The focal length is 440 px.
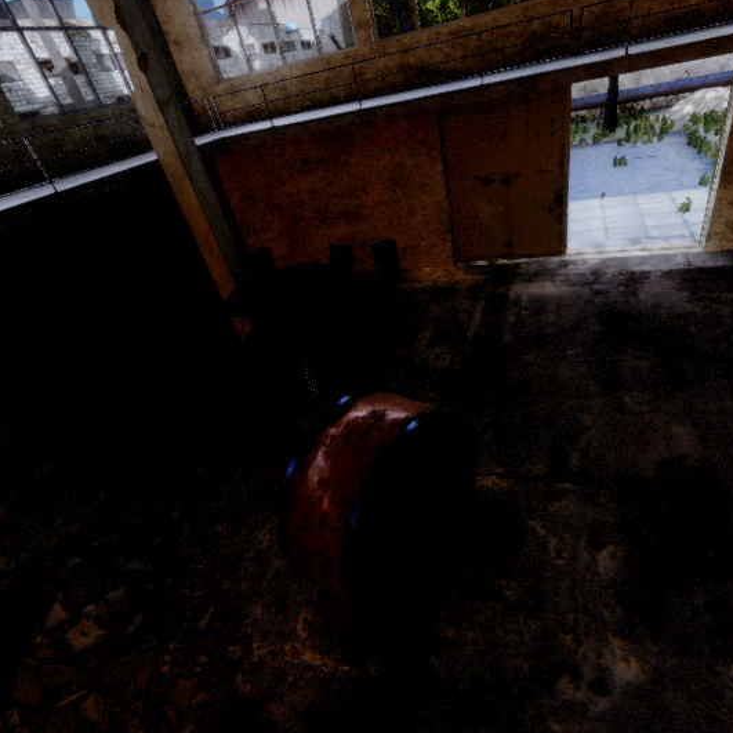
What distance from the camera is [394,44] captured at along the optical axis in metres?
9.32

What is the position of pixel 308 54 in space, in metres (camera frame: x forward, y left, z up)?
(58.30, 7.09, 39.69)

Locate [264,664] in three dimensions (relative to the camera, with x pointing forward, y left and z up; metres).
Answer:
(4.44, 1.01, -3.01)

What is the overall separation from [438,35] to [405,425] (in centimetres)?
884

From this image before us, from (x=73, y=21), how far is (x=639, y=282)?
40.2 metres

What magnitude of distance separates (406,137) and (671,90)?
2248cm

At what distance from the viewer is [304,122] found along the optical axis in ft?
27.6

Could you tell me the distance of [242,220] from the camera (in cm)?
1319

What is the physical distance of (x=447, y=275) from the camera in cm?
1124

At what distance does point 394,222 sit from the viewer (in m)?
11.5

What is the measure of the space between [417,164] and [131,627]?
10146 millimetres

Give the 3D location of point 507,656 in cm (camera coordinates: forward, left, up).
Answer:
(393, -132, -269)

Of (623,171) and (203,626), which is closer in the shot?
(203,626)

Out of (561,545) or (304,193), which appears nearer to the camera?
(561,545)

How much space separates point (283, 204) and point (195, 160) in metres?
4.76

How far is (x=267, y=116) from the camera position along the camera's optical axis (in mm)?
11174

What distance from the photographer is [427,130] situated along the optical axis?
10001 mm

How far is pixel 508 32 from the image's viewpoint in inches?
334

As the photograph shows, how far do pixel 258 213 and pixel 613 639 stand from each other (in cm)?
1247

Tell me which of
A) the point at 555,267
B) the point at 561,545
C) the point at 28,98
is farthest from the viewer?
the point at 28,98

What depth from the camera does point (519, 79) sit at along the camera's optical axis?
681 cm

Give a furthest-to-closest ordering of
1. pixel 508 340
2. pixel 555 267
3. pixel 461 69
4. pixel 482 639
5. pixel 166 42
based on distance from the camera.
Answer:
pixel 166 42 > pixel 555 267 > pixel 461 69 > pixel 508 340 > pixel 482 639

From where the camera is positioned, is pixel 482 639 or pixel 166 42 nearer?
pixel 482 639
